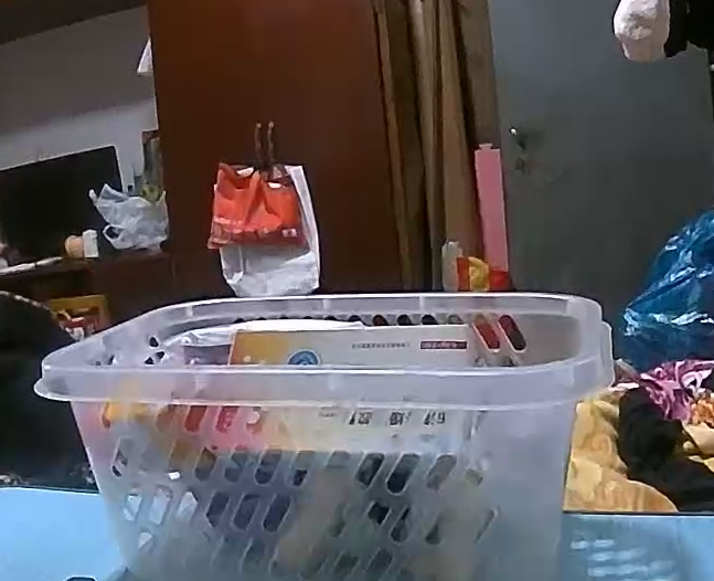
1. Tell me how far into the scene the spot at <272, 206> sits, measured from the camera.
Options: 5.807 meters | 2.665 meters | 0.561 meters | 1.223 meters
2.665 meters
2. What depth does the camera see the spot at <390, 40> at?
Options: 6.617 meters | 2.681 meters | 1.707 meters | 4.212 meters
2.681 meters
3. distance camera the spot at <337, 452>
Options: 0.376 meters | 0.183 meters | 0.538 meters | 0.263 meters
0.376 meters
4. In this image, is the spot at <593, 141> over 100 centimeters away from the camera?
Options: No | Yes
Yes
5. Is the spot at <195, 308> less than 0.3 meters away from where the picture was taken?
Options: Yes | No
No
